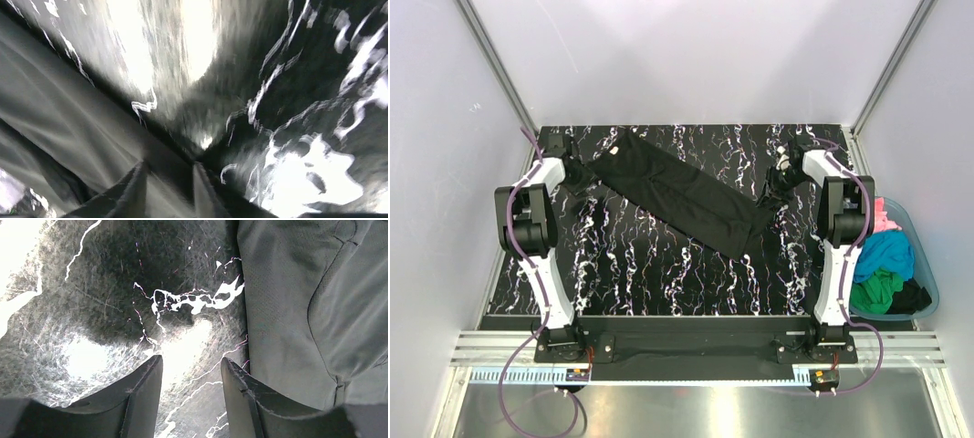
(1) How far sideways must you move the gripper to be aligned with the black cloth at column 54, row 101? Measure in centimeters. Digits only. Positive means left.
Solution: +7.3
